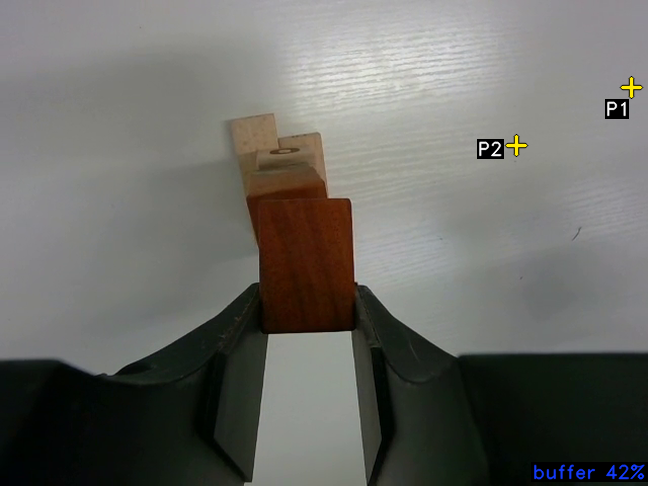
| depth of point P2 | 10.2 inches. |
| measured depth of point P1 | 10.1 inches. |
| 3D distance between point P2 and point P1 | 3.2 inches. |
